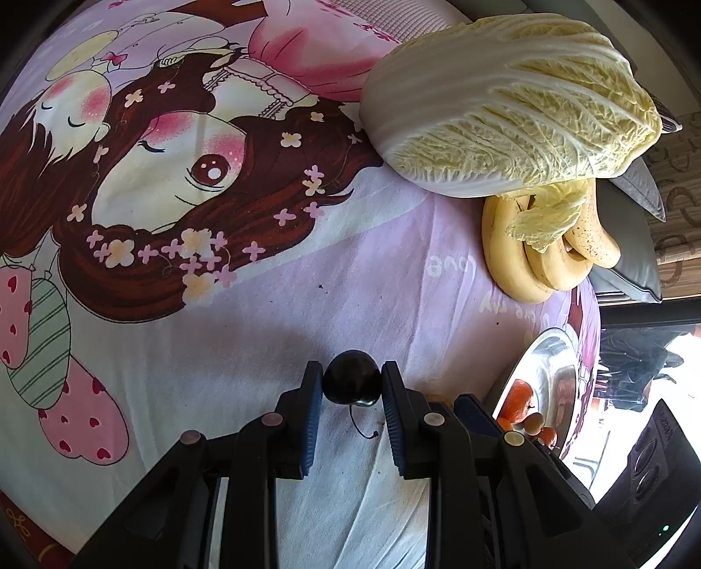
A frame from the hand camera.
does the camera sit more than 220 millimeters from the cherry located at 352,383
No.
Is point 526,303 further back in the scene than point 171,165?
Yes.
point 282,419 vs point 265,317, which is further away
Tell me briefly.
Ranking point 282,419 and point 265,317 by depth, the farther comes out as point 265,317.
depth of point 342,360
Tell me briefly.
The distance from the camera to point 342,360 is 119 millimeters.
